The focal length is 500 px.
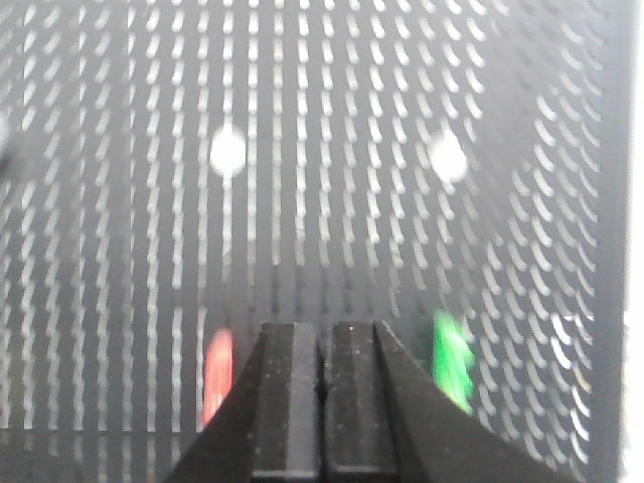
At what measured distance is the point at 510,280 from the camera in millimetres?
337

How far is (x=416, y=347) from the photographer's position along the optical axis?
32.9 cm

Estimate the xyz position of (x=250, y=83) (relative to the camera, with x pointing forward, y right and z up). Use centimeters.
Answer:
(33.0, -4.6, 9.5)

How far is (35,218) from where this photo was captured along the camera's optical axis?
0.319 meters

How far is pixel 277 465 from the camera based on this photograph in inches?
2.66

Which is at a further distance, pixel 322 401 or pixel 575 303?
pixel 575 303

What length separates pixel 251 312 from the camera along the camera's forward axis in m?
0.326

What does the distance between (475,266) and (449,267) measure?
0.058 feet

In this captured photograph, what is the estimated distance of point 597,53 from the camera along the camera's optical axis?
35.3 cm

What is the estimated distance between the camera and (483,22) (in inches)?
13.63

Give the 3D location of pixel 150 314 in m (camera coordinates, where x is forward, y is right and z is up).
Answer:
(0.324, -0.109, -0.057)

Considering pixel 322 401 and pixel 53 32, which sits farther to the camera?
pixel 53 32

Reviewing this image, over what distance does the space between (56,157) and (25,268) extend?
0.241 ft

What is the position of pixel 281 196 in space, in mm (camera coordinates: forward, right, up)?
(325, -25, 20)

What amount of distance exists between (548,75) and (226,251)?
25.1 centimetres

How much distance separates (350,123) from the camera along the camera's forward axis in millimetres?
334

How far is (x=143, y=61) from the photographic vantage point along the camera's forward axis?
0.327 m

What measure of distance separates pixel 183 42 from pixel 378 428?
309 millimetres

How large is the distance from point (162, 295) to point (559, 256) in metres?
0.267

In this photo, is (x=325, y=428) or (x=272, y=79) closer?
(x=325, y=428)

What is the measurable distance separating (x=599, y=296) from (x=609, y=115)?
0.415 ft
